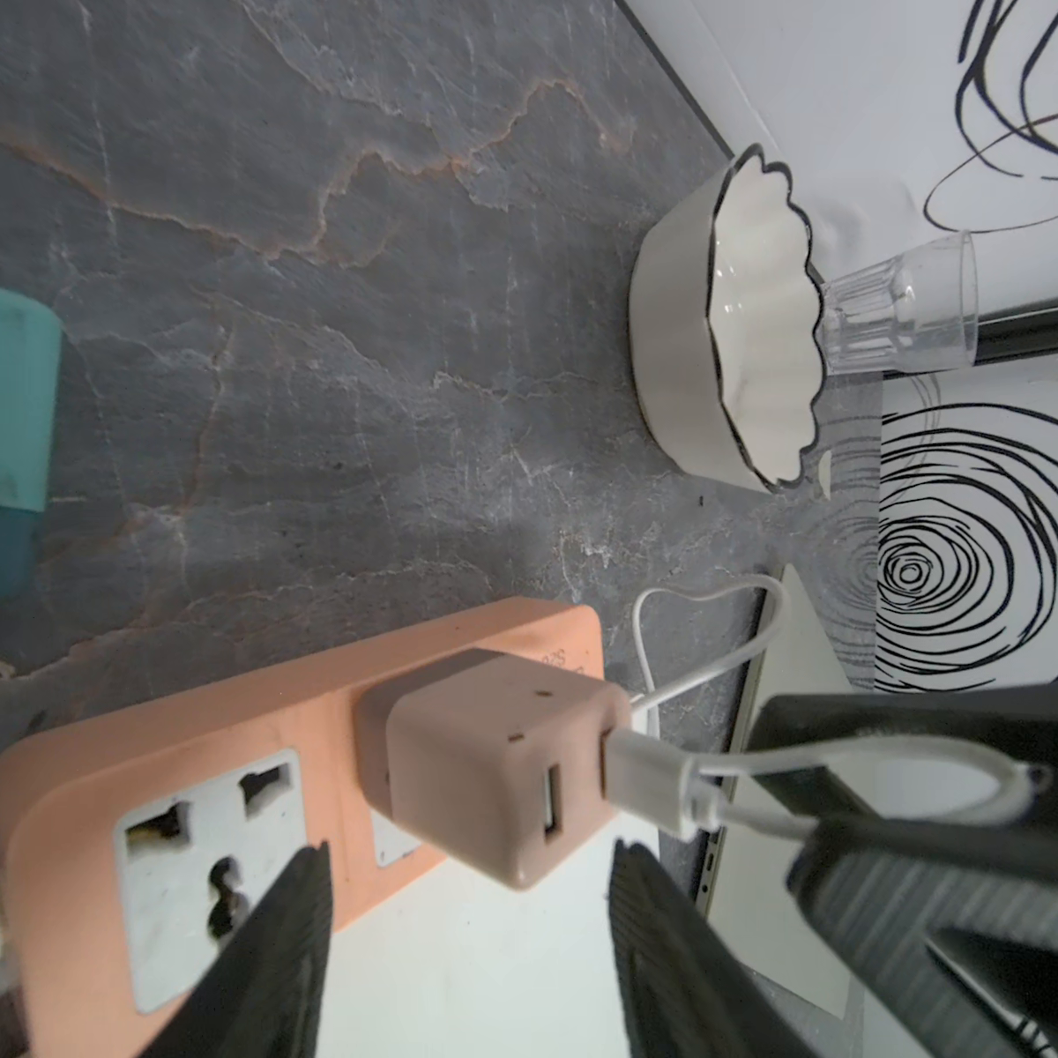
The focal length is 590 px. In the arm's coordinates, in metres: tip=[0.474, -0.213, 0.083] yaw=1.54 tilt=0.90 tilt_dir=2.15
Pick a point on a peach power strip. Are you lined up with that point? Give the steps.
Peach power strip: at (54, 806)
Going straight down, the gripper lands at: (325, 792)
Gap right in the picture ~ -0.047 m
Gap up in the picture ~ 0.012 m, after correcting for the viewing angle (in raw pixels, the point is below the landing spot)
Picture right, in the arm's axes = (cos(yaw), sin(yaw)) = (cos(1.54), sin(1.54)) = (0.031, 1.000)
Picture up, in the arm's axes = (-sin(yaw), cos(yaw)) = (-1.000, 0.031)
Move = gap right * picture right + gap up * picture up = -0.047 * (0.031, 1.000) + 0.012 * (-1.000, 0.031) = (-0.013, -0.047) m
Goal = tip + move = (0.474, -0.213) + (-0.013, -0.047) = (0.461, -0.260) m
Length of the move = sqrt((-0.013)**2 + (-0.047)**2) = 0.049 m
Lined up (within 0.02 m)? 0.049 >= 0.02, so no
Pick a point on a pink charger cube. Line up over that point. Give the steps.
Pink charger cube: at (498, 761)
Going straight down, the gripper lands at: (325, 792)
Gap right in the picture ~ 0.006 m
Gap up in the picture ~ 0.015 m
Picture right, in the arm's axes = (cos(yaw), sin(yaw)) = (cos(1.54), sin(1.54)) = (0.031, 1.000)
Picture up, in the arm's axes = (-sin(yaw), cos(yaw)) = (-1.000, 0.031)
Move = gap right * picture right + gap up * picture up = 0.006 * (0.031, 1.000) + 0.015 * (-1.000, 0.031) = (-0.015, 0.006) m
Goal = tip + move = (0.474, -0.213) + (-0.015, 0.006) = (0.459, -0.207) m
Length of the move = sqrt((-0.015)**2 + 0.006**2) = 0.016 m
Lined up before moving (within 0.02 m)? 0.016 < 0.02, so yes
